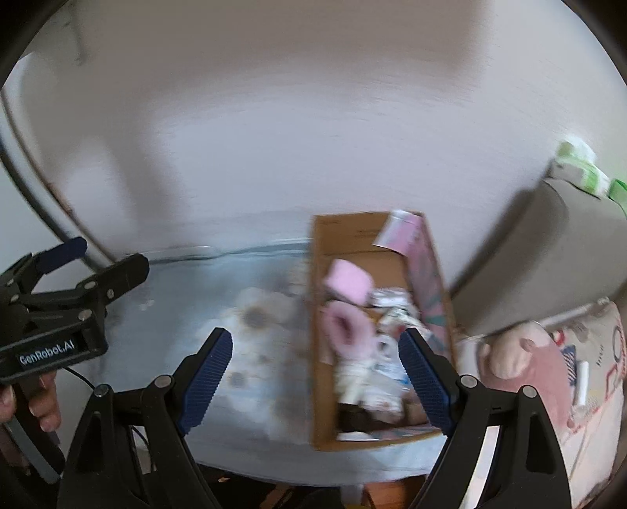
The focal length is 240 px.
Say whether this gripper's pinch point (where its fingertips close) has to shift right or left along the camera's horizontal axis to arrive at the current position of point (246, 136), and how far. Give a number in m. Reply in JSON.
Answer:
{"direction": "left", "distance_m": 0.081}

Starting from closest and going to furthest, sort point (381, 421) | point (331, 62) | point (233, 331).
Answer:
1. point (331, 62)
2. point (381, 421)
3. point (233, 331)

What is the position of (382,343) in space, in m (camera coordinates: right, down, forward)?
(0.093, 0.102, 0.289)

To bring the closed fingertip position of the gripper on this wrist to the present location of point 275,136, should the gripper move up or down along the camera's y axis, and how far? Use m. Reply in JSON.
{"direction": "up", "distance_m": 0.195}

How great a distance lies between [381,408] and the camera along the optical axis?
0.261 meters

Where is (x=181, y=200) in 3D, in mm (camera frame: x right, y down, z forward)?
(-212, -106, 344)

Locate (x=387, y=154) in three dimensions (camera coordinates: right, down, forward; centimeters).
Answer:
(10.1, -14.5, 28.1)

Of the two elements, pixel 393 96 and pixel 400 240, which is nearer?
pixel 393 96

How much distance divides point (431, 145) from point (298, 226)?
24.5 cm

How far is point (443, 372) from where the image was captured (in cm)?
7.4

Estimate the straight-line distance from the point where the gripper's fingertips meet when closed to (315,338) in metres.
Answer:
0.151

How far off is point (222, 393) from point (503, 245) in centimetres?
56.2

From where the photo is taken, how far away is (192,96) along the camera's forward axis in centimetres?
21.3

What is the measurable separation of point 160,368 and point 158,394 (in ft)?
1.291

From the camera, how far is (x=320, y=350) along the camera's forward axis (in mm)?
272

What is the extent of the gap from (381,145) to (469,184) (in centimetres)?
16.3

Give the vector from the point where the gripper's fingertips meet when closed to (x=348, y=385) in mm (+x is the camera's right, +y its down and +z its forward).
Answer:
(47, 115, 146)

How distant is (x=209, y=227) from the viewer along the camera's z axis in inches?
15.82

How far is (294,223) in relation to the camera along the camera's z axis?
1.284ft

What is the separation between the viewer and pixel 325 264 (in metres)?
0.398

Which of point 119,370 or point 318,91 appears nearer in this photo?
point 318,91

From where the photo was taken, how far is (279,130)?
258 millimetres

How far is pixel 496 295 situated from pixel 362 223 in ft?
1.036

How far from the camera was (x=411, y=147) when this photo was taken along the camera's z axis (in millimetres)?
266

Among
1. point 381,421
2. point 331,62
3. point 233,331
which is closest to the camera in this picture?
point 331,62

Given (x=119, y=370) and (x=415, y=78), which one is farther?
(x=119, y=370)

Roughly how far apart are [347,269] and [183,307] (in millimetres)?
312
